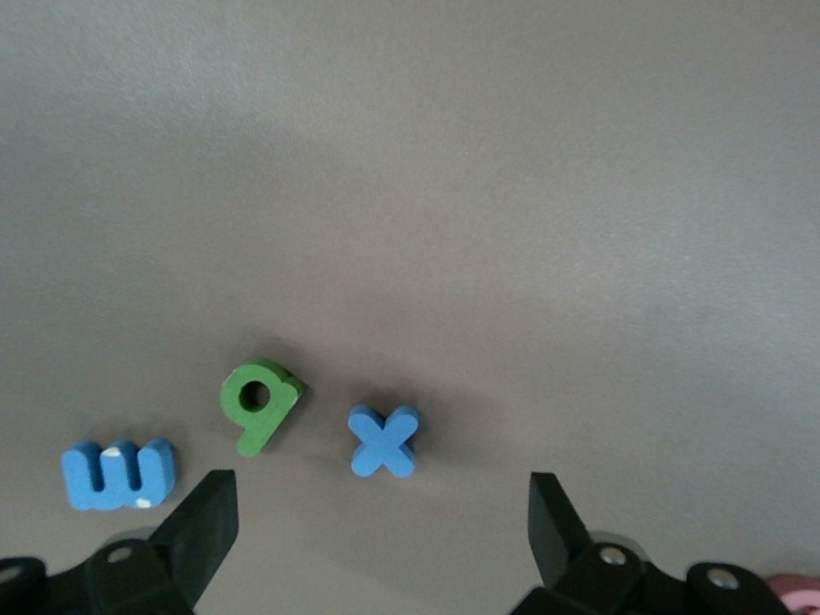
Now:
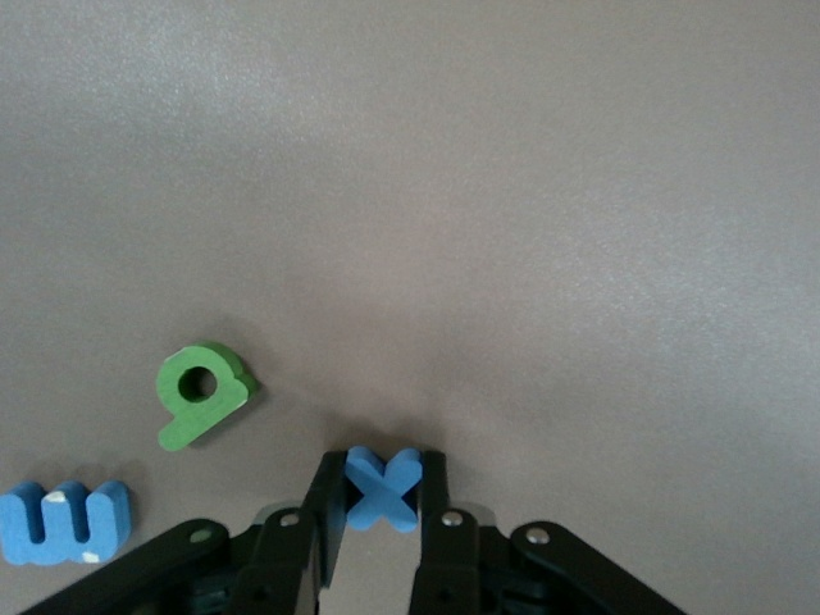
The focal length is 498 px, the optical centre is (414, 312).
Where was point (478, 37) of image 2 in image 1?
[465, 41]
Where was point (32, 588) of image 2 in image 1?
[95, 531]
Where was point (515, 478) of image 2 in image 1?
[507, 429]
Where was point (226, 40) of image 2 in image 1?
[244, 51]
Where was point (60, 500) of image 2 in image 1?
[116, 454]
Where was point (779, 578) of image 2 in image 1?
[741, 511]
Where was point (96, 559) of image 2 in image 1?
[148, 504]
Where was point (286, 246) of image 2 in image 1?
[302, 230]
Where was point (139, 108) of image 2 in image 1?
[170, 113]
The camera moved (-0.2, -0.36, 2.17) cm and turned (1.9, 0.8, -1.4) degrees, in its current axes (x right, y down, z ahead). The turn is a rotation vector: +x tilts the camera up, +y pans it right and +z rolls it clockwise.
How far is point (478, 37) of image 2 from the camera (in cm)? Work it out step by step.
In image 1: (465, 41)
Lens distortion: small
Corrected for the turn = (465, 41) rotated by (-1.9, -0.8, 1.4) degrees = (463, 64)
Shift in y = 64 − 37 = 27 px
Pixels from centre = 64 − 312 = -248 px
Depth = (focal length × move down − pixels from centre × move ahead) / shift = (498 × (-0.36) − (-248) × 2.17) / 27 = (-179.28 − (-538.16)) / 27 = 358.88 / 27 = 13.3 cm
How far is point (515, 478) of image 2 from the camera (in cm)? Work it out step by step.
In image 1: (507, 429)
Lens distortion: small
Corrected for the turn = (507, 429) rotated by (-1.9, -0.8, 1.4) degrees = (497, 448)
Shift in y = 448 − 478 = -30 px
Pixels from centre = 448 − 312 = 136 px
Depth = (focal length × move down − pixels from centre × move ahead) / shift = (498 × (-0.36) − 136 × 2.17) / (-30) = (-179.28 − 295.12) / (-30) = -474.4 / (-30) = 15.8 cm
